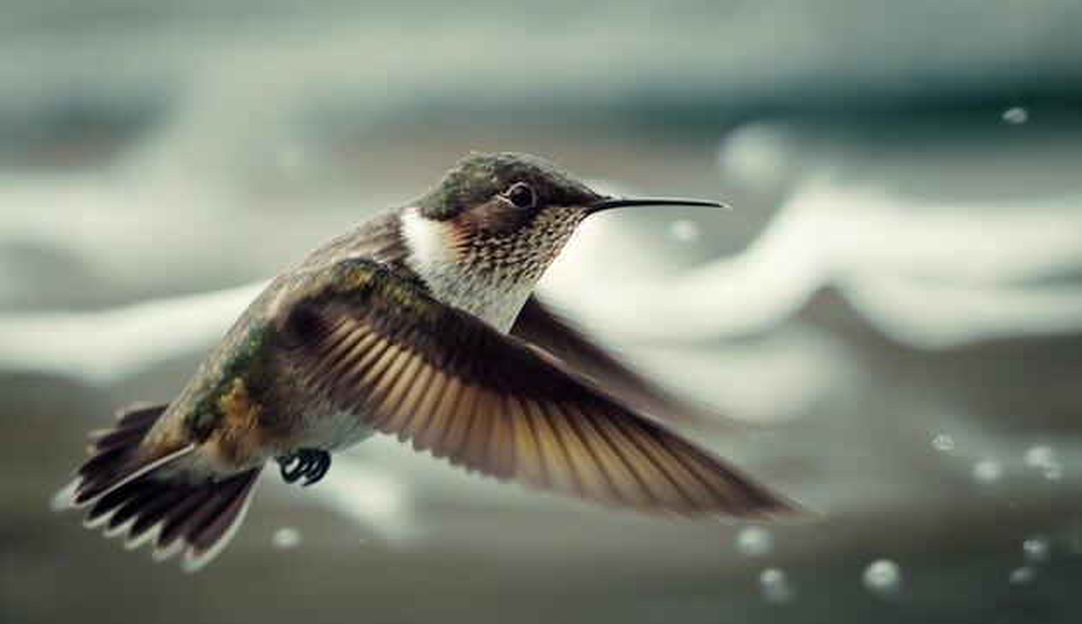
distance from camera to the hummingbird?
Close to 0.224 m.

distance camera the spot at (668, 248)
The camera is 0.249 m from the spot at (668, 248).

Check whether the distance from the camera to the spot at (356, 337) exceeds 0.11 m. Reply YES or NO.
YES

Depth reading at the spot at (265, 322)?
The depth is 0.240 m.

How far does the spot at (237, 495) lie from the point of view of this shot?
Looks like 0.249 m.

